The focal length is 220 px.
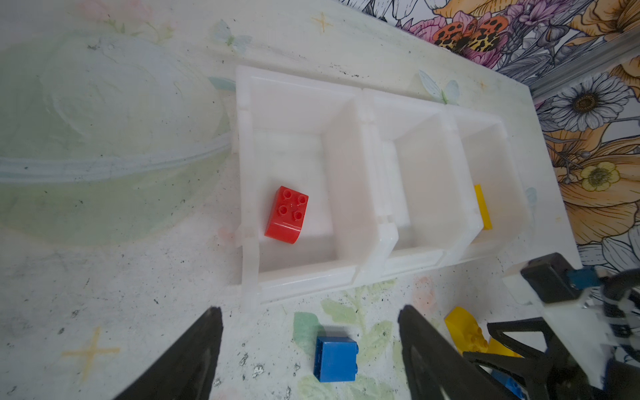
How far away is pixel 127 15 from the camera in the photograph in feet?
0.750

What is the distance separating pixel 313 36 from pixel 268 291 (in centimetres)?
32.0

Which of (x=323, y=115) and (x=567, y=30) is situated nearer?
(x=323, y=115)

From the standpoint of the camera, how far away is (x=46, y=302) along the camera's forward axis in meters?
0.159

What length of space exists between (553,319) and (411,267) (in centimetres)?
12.0

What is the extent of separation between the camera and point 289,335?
0.704 ft

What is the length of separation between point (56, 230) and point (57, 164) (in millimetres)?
50

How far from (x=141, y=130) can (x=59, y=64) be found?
0.082 metres

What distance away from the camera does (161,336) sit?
17.9 centimetres

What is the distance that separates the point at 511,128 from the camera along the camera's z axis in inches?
18.69

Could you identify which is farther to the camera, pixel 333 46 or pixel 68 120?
pixel 333 46

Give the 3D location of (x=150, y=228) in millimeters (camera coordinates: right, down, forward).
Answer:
(-139, 28, 193)

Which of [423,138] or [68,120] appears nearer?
[68,120]

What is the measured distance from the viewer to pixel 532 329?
261 millimetres

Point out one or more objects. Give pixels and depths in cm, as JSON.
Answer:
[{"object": "blue brick", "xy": [335, 359], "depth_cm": 21.1}, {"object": "containers", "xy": [305, 280], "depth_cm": 19.0}]

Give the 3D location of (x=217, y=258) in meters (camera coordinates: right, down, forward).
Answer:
(-0.088, 0.055, 0.207)

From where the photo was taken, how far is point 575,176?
1.758 ft

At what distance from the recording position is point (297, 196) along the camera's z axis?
0.229 metres
